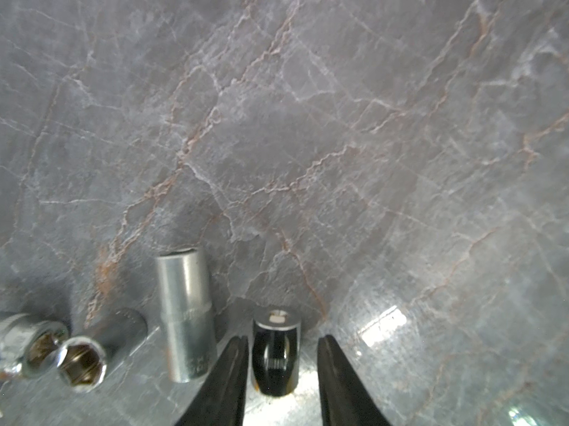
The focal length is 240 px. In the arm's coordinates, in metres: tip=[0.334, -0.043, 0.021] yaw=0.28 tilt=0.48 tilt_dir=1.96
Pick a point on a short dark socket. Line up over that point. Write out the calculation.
Short dark socket: pixel (275, 354)
Spot straight below the gripper: (283, 348)
Gap right in the picture: about -0.003 m
Gap up in the picture: about 0.002 m
Picture right, in the arm's axes = (cos(yaw), sin(yaw)) = (cos(0.28), sin(0.28)) = (0.961, 0.276)
Picture up, in the arm's axes = (-sin(yaw), cos(yaw)) = (-0.276, 0.961)
Move = gap right * picture right + gap up * picture up = -0.003 * (0.961, 0.276) + 0.002 * (-0.276, 0.961) = (-0.003, 0.001) m
Target = tip + move = (0.334, -0.043) + (-0.003, 0.001) = (0.331, -0.042) m
Distance to move = sqrt((-0.003)^2 + 0.001^2) = 0.003 m
Lined up to begin with (within 0.02 m)? 0.003 < 0.02, so yes
